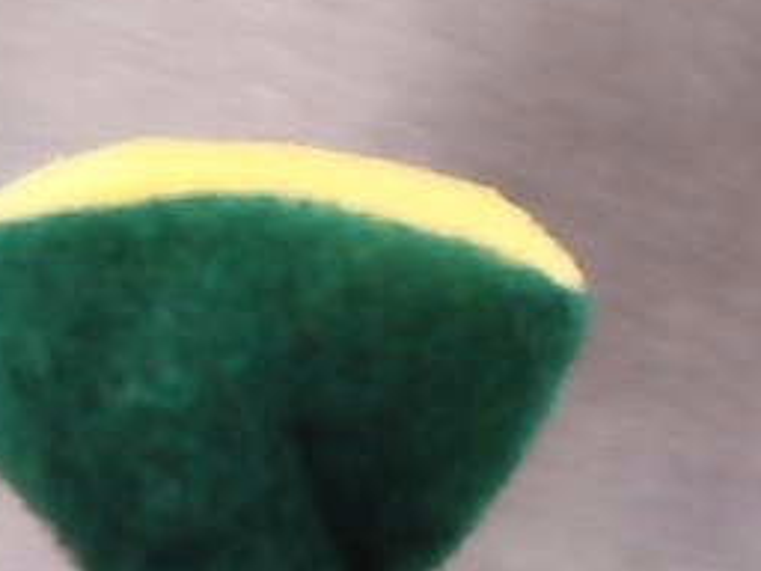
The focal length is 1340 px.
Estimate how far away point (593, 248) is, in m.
0.282
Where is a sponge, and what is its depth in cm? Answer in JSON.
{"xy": [263, 367], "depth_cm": 9.9}
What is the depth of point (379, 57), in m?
0.287
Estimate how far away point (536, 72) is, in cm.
28.8
